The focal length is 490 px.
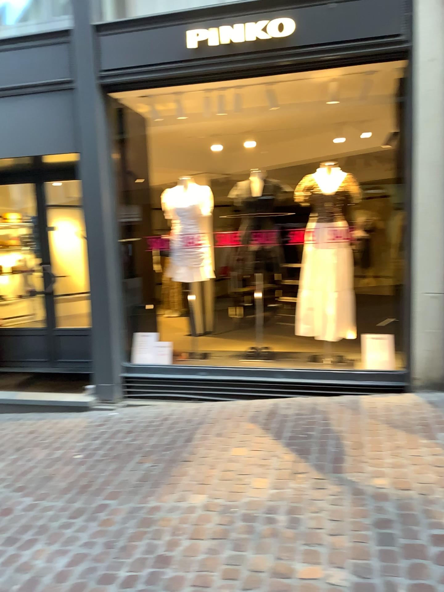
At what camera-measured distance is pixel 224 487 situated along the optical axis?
270 centimetres

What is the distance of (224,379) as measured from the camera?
14.2 ft

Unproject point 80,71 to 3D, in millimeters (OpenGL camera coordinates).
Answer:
(-1192, 1853, -4191)

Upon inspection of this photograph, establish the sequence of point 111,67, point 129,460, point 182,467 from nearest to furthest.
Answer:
point 182,467 < point 129,460 < point 111,67

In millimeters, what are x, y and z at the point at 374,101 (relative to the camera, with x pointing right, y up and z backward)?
(1390, 1698, -4457)

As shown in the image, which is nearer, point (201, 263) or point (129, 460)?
point (129, 460)

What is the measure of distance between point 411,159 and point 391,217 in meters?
0.60

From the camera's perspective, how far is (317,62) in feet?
12.5

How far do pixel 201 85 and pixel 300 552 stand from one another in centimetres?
352

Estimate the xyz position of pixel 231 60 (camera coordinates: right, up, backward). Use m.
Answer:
(0.08, 1.82, -3.92)

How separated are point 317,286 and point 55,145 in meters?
2.61

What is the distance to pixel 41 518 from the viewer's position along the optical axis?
8.71ft

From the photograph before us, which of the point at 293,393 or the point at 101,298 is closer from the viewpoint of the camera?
the point at 293,393

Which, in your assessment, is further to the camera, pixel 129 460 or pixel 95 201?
pixel 95 201

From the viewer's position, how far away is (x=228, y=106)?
180 inches

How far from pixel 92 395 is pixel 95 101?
102 inches

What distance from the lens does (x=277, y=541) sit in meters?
2.18

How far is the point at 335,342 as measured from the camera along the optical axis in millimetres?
4426

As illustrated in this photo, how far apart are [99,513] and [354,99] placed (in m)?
3.91

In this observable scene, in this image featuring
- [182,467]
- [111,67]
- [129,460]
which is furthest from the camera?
[111,67]

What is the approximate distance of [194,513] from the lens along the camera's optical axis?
2488mm

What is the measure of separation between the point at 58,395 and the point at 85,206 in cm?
178

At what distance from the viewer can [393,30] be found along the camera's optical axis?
3.66 meters
